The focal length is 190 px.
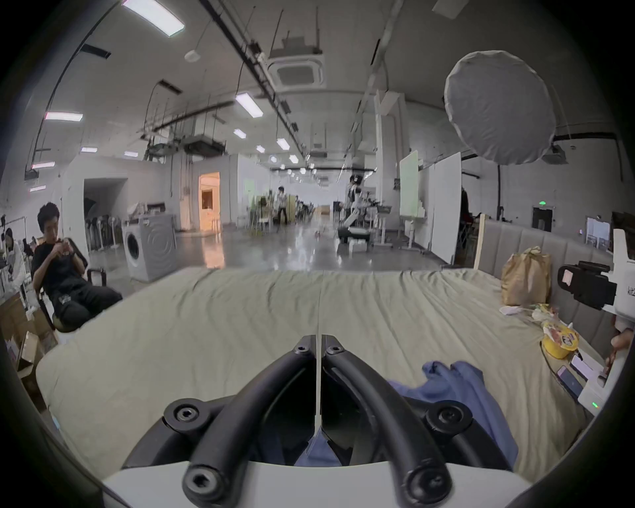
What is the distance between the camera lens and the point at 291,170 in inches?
271.88

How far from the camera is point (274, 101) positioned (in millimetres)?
3719

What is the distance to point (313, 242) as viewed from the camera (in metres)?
4.372

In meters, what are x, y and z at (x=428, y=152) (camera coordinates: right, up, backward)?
(4.128, 3.789, -5.563)

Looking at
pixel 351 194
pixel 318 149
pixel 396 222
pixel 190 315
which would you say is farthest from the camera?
pixel 318 149

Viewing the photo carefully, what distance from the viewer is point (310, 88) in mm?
4489

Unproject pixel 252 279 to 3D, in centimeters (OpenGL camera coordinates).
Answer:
(-31.9, -12.4, -88.7)

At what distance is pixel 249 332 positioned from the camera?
1.619 feet

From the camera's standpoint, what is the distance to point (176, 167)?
5281mm

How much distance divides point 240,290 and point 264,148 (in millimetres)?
7738

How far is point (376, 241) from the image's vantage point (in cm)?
413.1

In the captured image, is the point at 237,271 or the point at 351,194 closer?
the point at 237,271

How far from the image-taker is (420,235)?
3.755 metres

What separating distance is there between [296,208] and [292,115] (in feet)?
12.074

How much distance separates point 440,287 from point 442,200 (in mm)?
2687

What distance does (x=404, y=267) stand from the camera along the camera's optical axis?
259.7 centimetres

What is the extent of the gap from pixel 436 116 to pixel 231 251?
26.430 ft

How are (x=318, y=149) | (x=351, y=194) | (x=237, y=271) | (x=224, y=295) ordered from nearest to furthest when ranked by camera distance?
(x=224, y=295) → (x=237, y=271) → (x=351, y=194) → (x=318, y=149)

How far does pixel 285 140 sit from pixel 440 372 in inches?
306.92

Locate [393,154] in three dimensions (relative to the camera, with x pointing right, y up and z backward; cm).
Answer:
(240.8, 318.2, -516.2)

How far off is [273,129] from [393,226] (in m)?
5.546

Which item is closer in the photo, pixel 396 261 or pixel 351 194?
pixel 396 261

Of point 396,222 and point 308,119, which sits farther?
point 308,119
